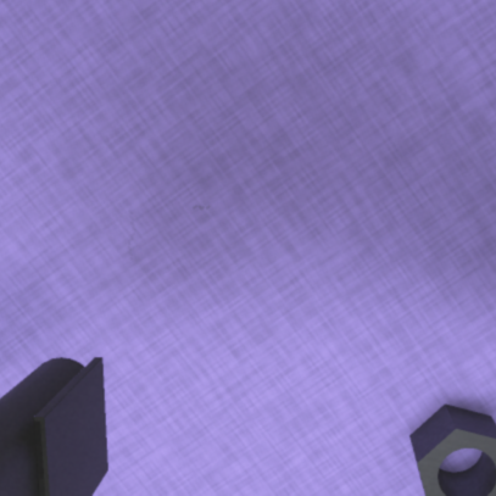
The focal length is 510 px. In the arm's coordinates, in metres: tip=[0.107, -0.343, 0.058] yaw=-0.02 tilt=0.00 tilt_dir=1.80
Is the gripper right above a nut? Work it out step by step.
Nut: at (456, 435)
Spot straight below the gripper: (320, 318)
Error right in the image ≈ 0.038 m
Error up in the image ≈ -0.028 m
Image right, in the arm's axes = (cos(yaw), sin(yaw)) = (cos(-0.02), sin(-0.02)) = (1.000, -0.020)
Image up, in the arm's axes = (-sin(yaw), cos(yaw)) = (0.020, 1.000)
Move = error right · image right + error up · image up = 0.038 · (1.000, -0.020) + (-0.028) · (0.020, 1.000) = (0.037, -0.029) m
Goal = tip + move = (0.107, -0.343) + (0.037, -0.029) = (0.144, -0.372) m
Length of the move = √(0.037² + (-0.029)²) = 0.047 m
Lined up (within 0.02 m)? 0.047 ≥ 0.02, so no
